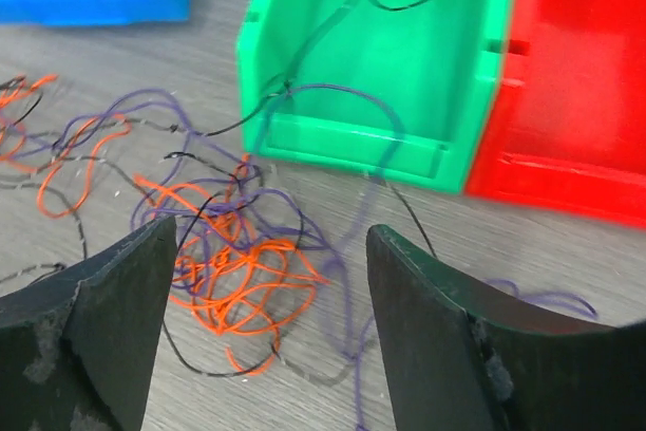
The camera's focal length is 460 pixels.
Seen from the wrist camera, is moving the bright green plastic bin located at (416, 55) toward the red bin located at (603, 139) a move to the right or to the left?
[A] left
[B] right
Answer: [B]
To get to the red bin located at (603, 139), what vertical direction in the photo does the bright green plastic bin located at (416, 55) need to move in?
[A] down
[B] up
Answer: [A]
